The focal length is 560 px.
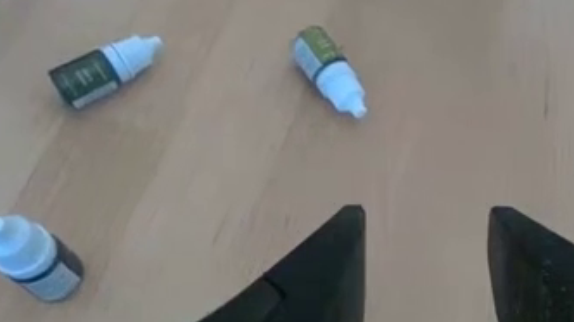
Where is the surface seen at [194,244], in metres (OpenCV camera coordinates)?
(-0.035, 0.032, 0.224)

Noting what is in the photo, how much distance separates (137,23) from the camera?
0.930ft

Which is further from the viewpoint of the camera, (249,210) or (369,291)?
(249,210)

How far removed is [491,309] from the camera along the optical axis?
203mm

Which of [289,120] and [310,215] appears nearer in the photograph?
[310,215]

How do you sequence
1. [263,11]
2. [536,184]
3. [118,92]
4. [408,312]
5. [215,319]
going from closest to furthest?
[215,319], [408,312], [536,184], [118,92], [263,11]

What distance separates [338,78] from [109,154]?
0.101 meters

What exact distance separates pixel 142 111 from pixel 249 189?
0.062 m

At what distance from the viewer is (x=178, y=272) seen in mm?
219

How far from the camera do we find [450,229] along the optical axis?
220 millimetres

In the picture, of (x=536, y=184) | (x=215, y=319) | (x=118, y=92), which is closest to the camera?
(x=215, y=319)

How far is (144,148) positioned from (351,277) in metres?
0.182

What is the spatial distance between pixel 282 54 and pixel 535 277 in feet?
0.675

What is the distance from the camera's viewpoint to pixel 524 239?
86 millimetres

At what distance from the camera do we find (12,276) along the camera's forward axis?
194mm

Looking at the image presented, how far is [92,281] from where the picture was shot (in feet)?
0.721

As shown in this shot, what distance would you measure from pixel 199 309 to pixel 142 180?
0.198ft

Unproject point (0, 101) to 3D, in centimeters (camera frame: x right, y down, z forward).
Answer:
(-12.3, -2.6, 26.4)

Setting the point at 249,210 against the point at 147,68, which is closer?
the point at 249,210

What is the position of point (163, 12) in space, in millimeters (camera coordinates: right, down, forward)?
(-60, -73, 287)

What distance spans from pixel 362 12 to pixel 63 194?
0.525ft

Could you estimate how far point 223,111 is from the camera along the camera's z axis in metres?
0.255

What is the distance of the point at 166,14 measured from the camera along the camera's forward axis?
286 mm
